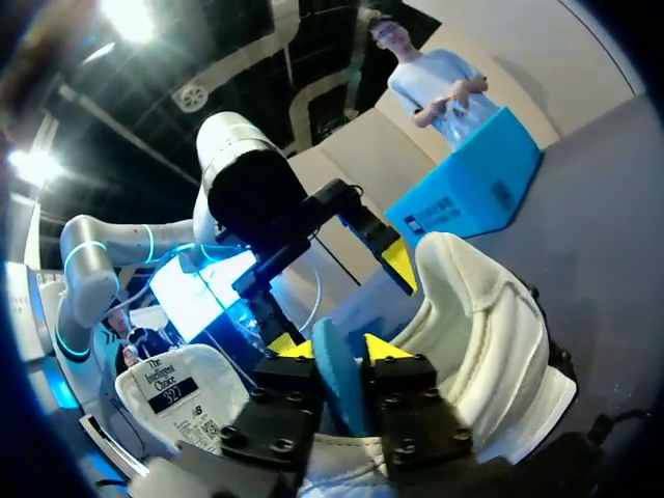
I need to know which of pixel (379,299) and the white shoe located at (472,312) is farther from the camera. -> Pixel (379,299).
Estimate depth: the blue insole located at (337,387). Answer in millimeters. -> Around 76 mm.
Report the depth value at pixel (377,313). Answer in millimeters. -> Around 441 mm.
